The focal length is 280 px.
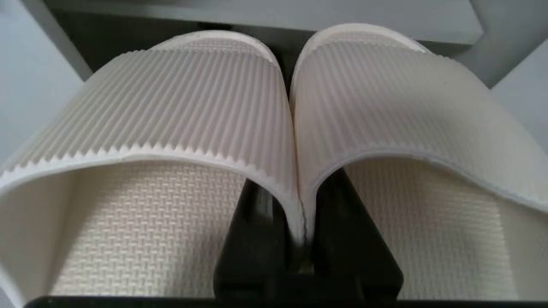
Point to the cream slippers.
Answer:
[197,111]

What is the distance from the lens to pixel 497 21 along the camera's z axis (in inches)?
10.50
